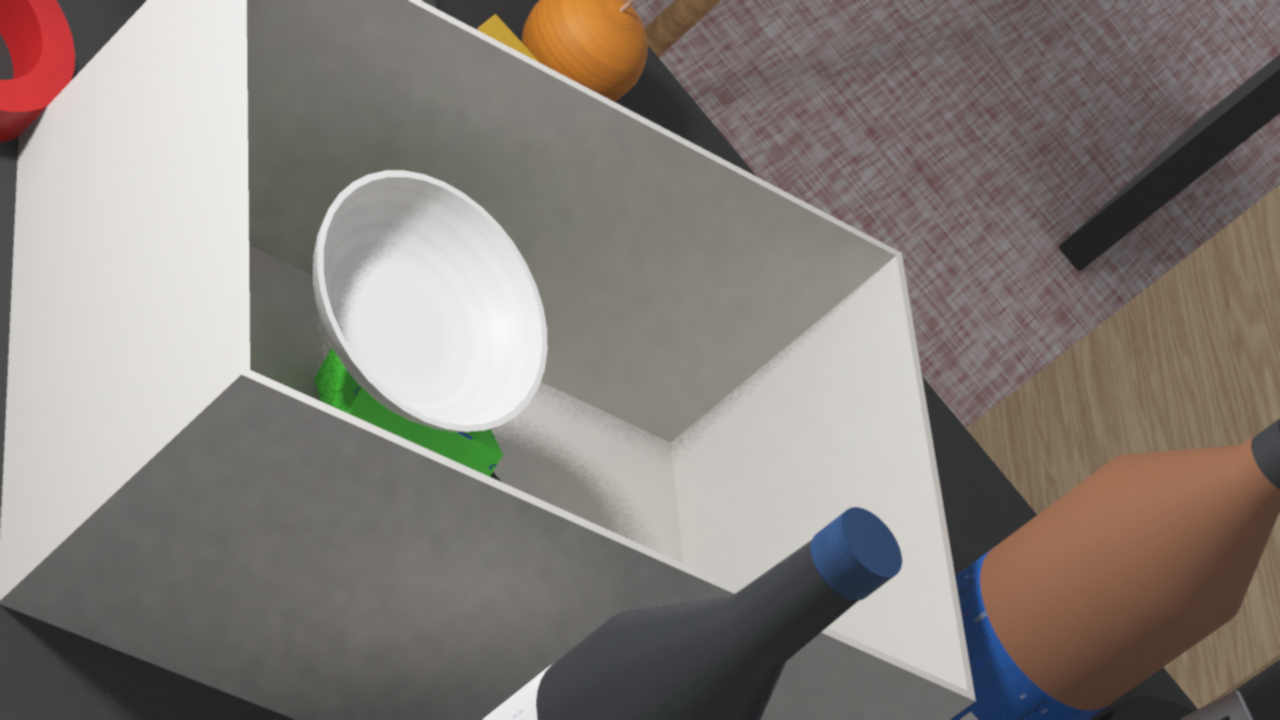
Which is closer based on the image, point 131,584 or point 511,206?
point 131,584

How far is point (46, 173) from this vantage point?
1.609m

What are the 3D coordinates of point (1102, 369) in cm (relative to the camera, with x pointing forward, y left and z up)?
(321.2, -40.1, -0.8)

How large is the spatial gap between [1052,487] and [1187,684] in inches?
11.64

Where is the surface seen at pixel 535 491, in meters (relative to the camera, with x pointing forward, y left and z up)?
(1.747, 0.049, -0.062)

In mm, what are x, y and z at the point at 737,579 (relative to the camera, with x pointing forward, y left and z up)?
(1751, -46, -104)

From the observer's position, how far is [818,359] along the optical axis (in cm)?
176.7

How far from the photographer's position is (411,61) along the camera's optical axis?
5.340ft

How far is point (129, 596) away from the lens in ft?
4.870

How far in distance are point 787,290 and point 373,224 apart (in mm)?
230

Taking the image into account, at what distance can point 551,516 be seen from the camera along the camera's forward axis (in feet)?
4.810

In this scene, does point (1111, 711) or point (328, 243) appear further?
point (1111, 711)

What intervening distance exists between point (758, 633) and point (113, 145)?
37.8cm

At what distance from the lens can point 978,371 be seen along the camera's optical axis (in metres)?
3.582

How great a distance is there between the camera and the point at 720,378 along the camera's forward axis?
1.807 meters

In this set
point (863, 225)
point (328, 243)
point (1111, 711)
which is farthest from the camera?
point (863, 225)

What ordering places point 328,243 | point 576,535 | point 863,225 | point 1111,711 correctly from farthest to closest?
point 863,225 → point 1111,711 → point 328,243 → point 576,535

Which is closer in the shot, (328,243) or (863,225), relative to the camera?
(328,243)

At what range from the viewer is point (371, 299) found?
63.86 inches

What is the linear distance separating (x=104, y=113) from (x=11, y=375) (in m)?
0.120

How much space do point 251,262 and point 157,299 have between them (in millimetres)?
235

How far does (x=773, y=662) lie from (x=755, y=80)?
2.263 metres

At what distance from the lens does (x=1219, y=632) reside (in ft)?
9.689
